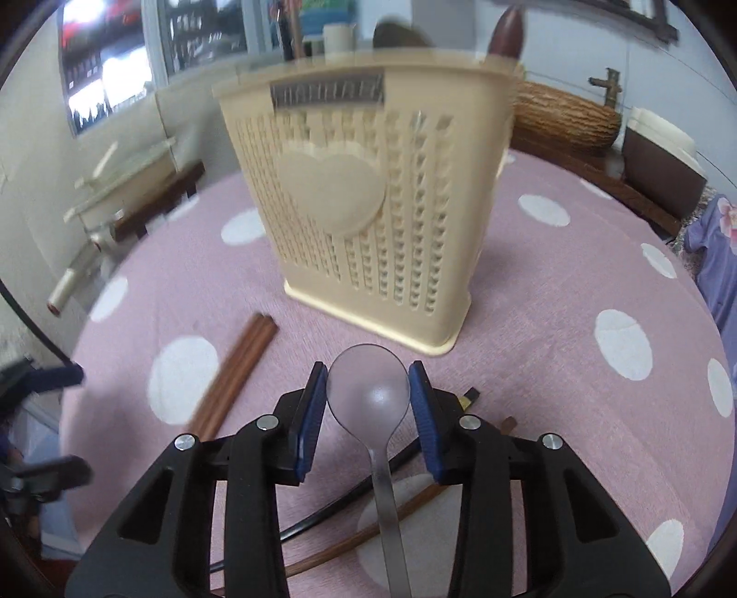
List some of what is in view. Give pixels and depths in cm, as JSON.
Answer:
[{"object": "metal spoon", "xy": [369, 396], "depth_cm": 12.4}, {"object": "woven basket", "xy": [567, 115], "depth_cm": 41.1}]

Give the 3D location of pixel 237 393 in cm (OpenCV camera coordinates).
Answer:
(-8.1, 5.9, 15.5)

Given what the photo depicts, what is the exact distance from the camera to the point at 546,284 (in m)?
0.200

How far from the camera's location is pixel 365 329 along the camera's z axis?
183mm

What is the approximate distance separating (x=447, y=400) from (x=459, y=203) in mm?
69

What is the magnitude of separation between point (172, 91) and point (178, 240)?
756 millimetres

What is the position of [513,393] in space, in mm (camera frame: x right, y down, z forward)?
(86, 57, 144)

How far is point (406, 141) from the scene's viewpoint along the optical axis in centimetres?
8.3

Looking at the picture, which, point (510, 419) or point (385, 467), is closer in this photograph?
point (385, 467)

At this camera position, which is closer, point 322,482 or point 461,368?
point 322,482

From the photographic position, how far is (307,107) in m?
0.089

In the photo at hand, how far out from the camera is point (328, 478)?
0.122m

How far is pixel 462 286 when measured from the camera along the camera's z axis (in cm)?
12.7

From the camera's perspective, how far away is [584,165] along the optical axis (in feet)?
1.383

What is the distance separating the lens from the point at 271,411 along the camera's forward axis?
0.148 metres

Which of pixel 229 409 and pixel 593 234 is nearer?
pixel 229 409

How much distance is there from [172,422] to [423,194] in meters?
0.195

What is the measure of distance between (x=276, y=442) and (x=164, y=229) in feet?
1.251
